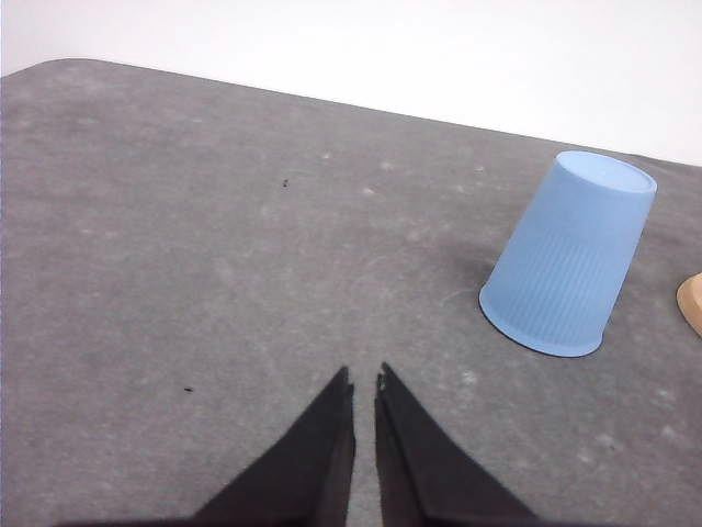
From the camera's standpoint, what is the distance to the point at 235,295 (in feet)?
1.029

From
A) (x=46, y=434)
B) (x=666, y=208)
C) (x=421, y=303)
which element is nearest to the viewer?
(x=46, y=434)

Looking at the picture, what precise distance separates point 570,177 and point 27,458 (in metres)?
0.295

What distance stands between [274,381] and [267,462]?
18.4 cm

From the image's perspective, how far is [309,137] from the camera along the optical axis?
56.9cm

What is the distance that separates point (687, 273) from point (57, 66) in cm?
74.1

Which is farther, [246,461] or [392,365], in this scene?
[392,365]

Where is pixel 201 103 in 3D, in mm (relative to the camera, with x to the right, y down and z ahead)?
(-196, -190, 598)

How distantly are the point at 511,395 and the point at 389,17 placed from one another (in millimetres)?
526

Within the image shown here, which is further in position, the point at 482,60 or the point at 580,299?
the point at 482,60

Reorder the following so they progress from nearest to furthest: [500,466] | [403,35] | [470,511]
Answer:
[470,511] → [500,466] → [403,35]

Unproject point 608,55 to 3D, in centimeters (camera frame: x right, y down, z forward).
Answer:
(31.6, -27.0, 65.2)

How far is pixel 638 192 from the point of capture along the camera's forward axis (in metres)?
0.271

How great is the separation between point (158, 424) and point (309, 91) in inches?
21.79

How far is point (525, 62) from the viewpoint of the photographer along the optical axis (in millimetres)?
660

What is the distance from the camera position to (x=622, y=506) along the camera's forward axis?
0.235 m

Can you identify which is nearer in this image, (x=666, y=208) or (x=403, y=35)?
(x=666, y=208)

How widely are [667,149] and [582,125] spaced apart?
0.132m

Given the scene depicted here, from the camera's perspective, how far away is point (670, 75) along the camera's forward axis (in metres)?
0.663

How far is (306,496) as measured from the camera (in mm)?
73

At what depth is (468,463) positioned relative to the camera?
0.269ft

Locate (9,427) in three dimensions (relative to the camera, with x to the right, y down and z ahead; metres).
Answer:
(-0.153, 0.071, 0.214)

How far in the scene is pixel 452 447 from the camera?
87mm
